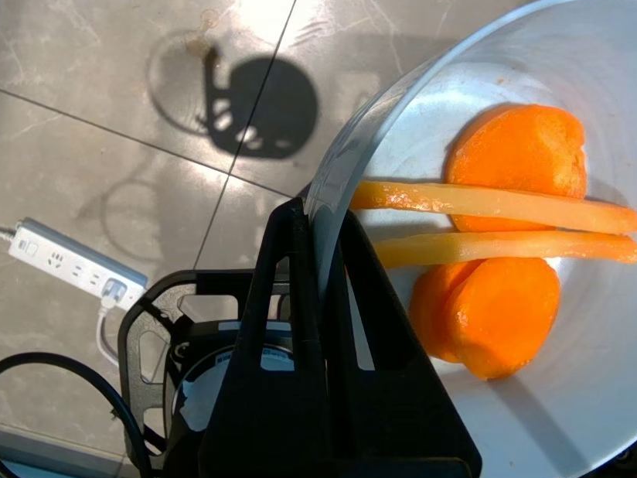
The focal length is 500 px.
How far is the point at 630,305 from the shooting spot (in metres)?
0.23

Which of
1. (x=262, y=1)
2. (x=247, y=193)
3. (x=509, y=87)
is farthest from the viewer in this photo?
(x=247, y=193)

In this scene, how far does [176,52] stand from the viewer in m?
0.68

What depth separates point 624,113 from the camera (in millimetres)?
206

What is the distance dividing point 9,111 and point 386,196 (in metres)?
0.70

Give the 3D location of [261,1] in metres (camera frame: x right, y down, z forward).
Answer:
(-0.077, -0.319, 0.671)

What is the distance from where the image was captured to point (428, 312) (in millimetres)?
218

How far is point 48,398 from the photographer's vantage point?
0.86m

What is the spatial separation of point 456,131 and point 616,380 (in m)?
0.12

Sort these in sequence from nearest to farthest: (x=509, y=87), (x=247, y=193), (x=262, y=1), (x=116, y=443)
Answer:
(x=509, y=87) → (x=262, y=1) → (x=247, y=193) → (x=116, y=443)

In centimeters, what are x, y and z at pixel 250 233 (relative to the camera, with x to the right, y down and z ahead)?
(-10.8, -0.8, 78.8)

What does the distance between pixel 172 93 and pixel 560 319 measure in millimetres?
607

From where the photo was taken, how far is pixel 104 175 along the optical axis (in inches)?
28.59

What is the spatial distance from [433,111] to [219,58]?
1.834ft

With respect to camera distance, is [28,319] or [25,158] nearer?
[25,158]

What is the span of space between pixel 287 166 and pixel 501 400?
57.4cm

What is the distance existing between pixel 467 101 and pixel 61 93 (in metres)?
0.65

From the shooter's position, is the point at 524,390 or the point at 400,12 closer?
the point at 524,390

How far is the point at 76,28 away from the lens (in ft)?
2.13

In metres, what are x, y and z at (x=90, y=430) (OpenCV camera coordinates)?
(-0.426, 0.357, 0.895)

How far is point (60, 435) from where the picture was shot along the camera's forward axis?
893mm

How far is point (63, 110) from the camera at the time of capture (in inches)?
27.02
